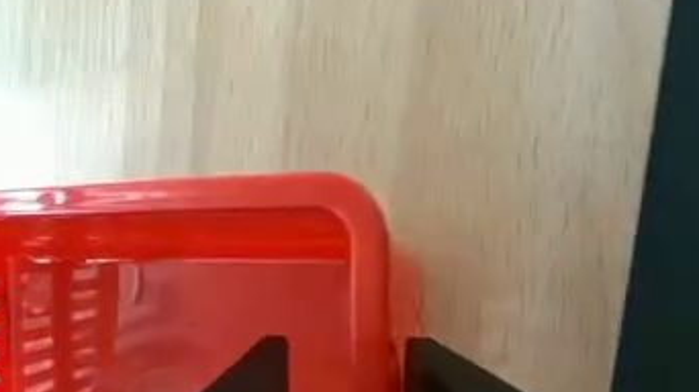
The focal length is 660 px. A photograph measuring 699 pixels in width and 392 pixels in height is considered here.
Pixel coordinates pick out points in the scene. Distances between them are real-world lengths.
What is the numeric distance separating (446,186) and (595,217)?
0.029 meters

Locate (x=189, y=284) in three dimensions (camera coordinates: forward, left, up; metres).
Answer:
(0.158, 0.039, -0.022)

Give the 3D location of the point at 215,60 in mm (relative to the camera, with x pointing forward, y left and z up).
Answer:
(161, 33, 33)

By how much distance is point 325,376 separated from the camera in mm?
146

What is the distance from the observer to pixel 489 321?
134mm

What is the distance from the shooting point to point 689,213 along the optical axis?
4.92 inches

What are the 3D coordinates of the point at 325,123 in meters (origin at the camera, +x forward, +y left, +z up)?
(0.148, 0.006, 0.016)

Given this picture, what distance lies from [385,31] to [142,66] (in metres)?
0.066

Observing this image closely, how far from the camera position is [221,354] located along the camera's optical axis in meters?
0.155

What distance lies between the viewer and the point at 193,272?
0.158 meters

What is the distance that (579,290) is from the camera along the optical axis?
0.128 metres

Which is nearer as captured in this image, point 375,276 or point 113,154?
point 375,276

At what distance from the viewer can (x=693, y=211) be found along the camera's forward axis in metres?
0.125

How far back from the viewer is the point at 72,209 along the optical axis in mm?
98

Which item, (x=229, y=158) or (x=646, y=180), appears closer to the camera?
(x=646, y=180)

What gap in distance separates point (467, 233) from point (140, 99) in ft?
0.299

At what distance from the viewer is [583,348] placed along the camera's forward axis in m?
0.128

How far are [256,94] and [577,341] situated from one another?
8.7 centimetres

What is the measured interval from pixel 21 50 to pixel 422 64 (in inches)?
4.76

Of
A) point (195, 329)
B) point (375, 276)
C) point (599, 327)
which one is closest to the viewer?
point (375, 276)

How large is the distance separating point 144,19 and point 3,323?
0.287 feet

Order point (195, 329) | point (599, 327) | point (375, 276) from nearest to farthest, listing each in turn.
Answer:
point (375, 276)
point (599, 327)
point (195, 329)
